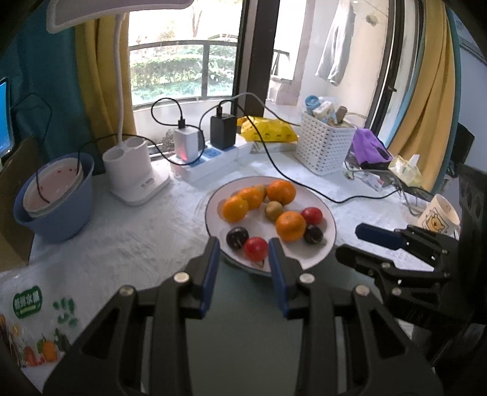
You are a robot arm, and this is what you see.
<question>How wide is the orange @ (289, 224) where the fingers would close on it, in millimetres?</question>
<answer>Approx. 39 millimetres.</answer>
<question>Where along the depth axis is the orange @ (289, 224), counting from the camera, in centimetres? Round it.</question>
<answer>Approx. 22 centimetres.</answer>
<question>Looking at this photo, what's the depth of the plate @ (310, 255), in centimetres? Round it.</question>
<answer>Approx. 22 centimetres.</answer>
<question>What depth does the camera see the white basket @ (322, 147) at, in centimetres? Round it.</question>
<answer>Approx. 34 centimetres.</answer>
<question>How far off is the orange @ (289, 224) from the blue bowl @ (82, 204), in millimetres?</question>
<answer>Approx. 279 millimetres.</answer>
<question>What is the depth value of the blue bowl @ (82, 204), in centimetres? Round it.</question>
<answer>Approx. 18 centimetres.</answer>
